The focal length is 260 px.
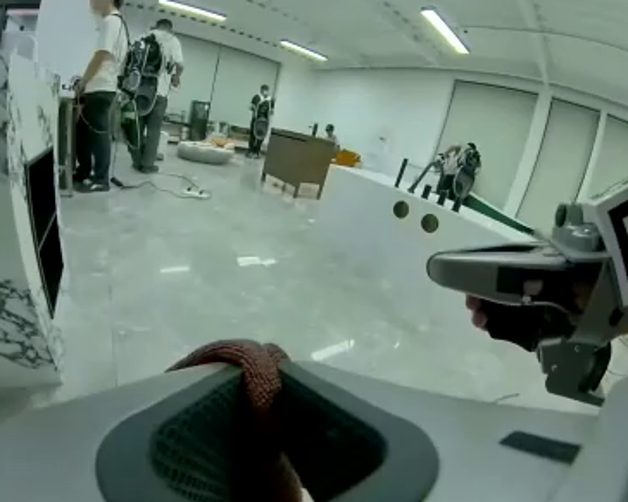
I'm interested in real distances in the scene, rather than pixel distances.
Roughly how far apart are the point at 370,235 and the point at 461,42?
11.925ft

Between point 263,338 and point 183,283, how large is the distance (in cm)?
45.2

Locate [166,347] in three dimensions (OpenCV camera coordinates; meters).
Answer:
(-0.477, 0.334, 0.755)

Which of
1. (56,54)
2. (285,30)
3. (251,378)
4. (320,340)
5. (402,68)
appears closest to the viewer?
(251,378)

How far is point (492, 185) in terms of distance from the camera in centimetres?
440.8

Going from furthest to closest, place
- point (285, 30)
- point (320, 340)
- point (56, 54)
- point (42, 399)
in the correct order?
point (285, 30) → point (56, 54) → point (320, 340) → point (42, 399)

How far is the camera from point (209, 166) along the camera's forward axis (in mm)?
3839

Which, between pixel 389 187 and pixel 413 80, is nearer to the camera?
pixel 389 187

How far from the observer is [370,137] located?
591.5 centimetres

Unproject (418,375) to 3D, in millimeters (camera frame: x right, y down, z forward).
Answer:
(440, 510, 1033)

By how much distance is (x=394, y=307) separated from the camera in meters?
1.488

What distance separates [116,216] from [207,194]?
1058 millimetres

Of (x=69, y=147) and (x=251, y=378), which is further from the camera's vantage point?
(x=69, y=147)

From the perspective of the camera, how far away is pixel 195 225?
1683 mm

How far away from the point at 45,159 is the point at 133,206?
140.7 centimetres

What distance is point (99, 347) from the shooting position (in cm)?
63.4

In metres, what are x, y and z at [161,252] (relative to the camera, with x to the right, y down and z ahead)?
(-0.809, 0.020, 1.237)

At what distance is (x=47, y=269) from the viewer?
463 millimetres

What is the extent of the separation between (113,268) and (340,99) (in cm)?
689.0

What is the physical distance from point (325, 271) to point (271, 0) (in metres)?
4.993

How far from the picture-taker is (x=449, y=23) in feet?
9.865

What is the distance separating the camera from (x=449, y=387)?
1.003 m

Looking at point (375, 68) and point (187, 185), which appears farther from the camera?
point (375, 68)
